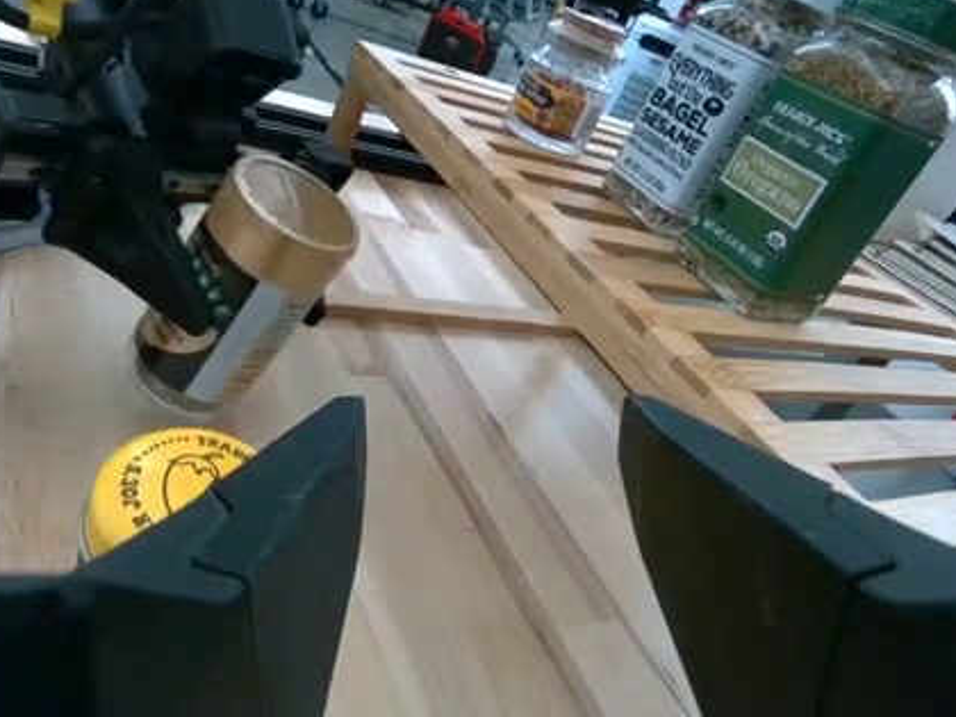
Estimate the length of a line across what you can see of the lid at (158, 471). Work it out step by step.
Physical size ~ 3.8 cm
Edges: (84, 516), (221, 435)
Size in pixels = sqrt((221 - 84)**2 + (516 - 435)**2) = 159 px
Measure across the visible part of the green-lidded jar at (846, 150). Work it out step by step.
Physical size ~ 5.3 cm
Edges: (766, 93), (905, 192)
Size in pixels = sqrt((905 - 766)**2 + (192 - 93)**2) = 171 px
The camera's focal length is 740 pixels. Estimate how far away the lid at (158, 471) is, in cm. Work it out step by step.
Distance = focal length * physical size / size in pixels = 740 * 3.8 / 159 = 17.7 cm
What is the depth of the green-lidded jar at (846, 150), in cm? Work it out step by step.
Distance = focal length * physical size / size in pixels = 740 * 5.3 / 171 = 22.9 cm
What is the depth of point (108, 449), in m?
0.319
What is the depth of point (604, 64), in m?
0.328
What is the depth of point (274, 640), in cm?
6.1
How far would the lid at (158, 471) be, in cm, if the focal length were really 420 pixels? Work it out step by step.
Distance = focal length * physical size / size in pixels = 420 * 3.8 / 159 = 10.0 cm
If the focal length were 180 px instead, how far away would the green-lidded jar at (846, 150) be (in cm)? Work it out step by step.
Distance = focal length * physical size / size in pixels = 180 * 5.3 / 171 = 5.6 cm
